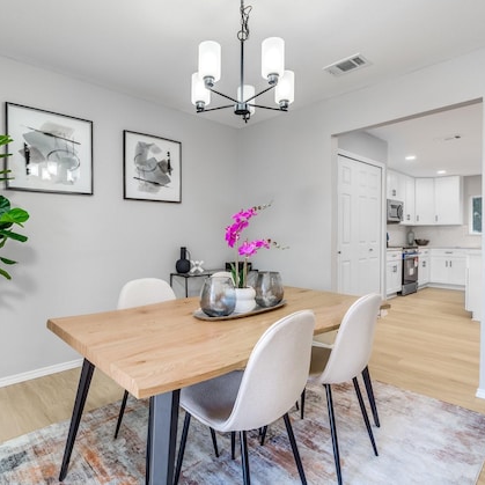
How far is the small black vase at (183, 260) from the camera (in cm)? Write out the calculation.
Edges: (183, 246), (183, 274)
True size ≈ 28.8 cm
Size in pixels = 274 - 246 = 28 px
Focal length ≈ 340 px
Depth = focal length * true size / size in pixels = 340 * 28.8 / 28 = 349.7 cm
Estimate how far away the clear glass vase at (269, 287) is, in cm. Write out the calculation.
Edges: (269, 271), (269, 307)
True size ≈ 20.8 cm
Size in pixels = 307 - 271 = 36 px
Depth = focal length * true size / size in pixels = 340 * 20.8 / 36 = 196.4 cm
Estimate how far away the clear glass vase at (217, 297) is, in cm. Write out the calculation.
Edges: (217, 272), (217, 318)
True size ≈ 22.8 cm
Size in pixels = 318 - 272 = 46 px
Depth = focal length * true size / size in pixels = 340 * 22.8 / 46 = 168.5 cm
